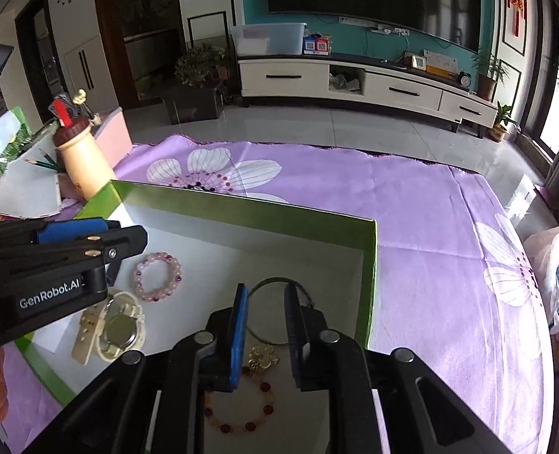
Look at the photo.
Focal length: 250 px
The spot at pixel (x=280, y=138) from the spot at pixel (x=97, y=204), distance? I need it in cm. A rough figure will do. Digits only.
121
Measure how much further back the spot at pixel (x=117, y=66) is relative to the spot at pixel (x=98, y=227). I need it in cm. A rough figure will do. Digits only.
150
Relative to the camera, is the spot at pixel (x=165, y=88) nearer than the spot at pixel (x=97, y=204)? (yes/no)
no
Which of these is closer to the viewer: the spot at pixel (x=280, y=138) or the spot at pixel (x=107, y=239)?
spot at pixel (x=107, y=239)
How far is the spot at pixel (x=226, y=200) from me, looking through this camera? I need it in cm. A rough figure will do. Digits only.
20
